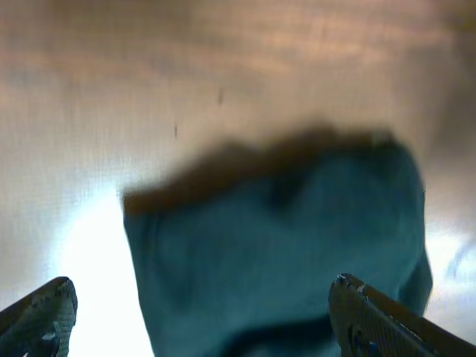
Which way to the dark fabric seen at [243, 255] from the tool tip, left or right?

Should be right.

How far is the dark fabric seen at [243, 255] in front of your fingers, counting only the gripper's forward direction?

12.7 centimeters forward.

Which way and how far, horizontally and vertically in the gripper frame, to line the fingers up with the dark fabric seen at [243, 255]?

Go 3.0 centimeters right and 9.1 centimeters down.

